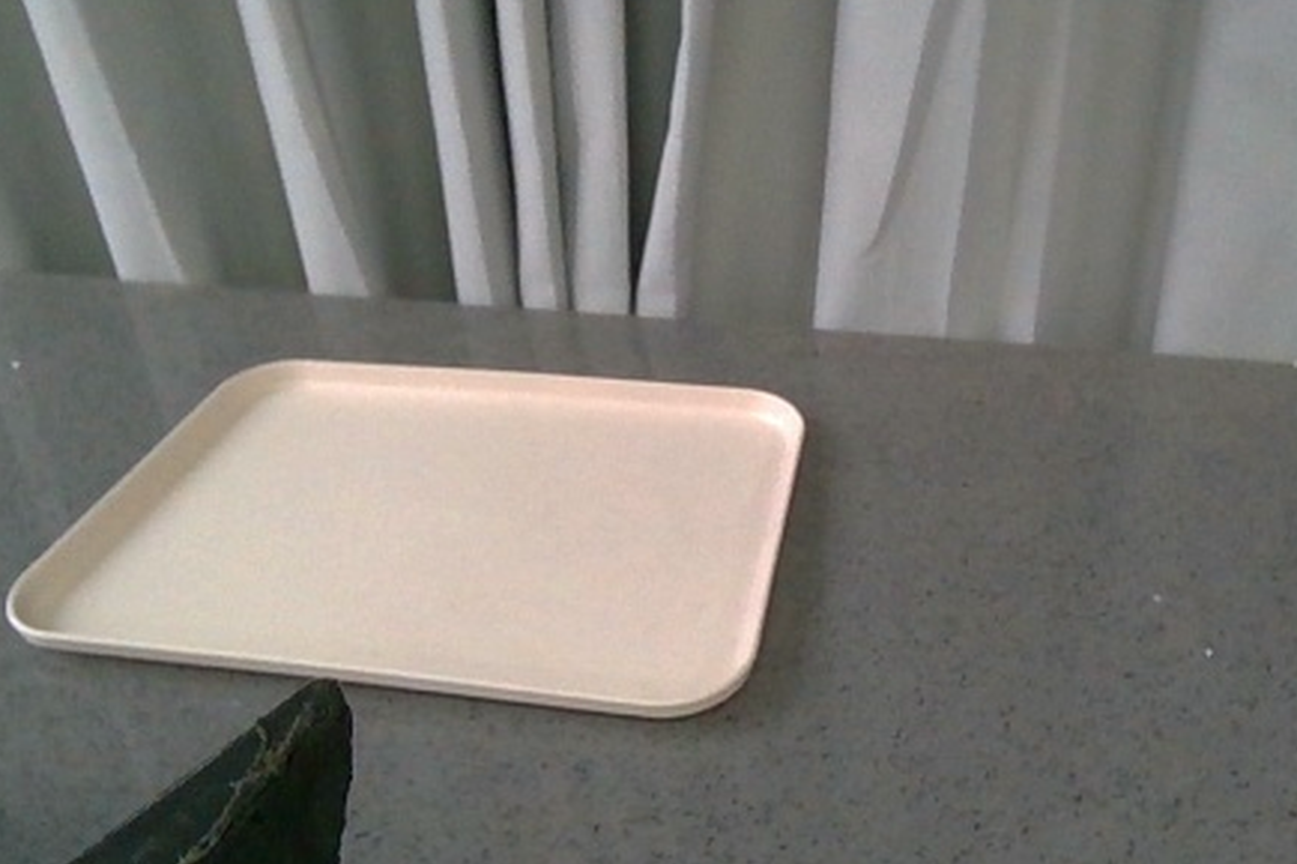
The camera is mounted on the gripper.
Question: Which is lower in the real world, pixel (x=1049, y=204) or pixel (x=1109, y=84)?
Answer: It's pixel (x=1049, y=204).

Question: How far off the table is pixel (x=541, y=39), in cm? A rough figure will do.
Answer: Its height is 16 centimeters.

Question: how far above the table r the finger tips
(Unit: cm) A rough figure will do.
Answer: The tips are 24 centimeters up.

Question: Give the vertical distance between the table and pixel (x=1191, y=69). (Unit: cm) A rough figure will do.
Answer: It's 16 centimeters up.

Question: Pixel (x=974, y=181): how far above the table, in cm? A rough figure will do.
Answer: It's 10 centimeters up.

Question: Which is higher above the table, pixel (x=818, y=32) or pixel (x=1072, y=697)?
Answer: It's pixel (x=818, y=32).

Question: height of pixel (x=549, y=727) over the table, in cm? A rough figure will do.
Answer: It's 0 centimeters up.

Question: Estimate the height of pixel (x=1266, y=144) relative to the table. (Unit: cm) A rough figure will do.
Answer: It's 13 centimeters up.

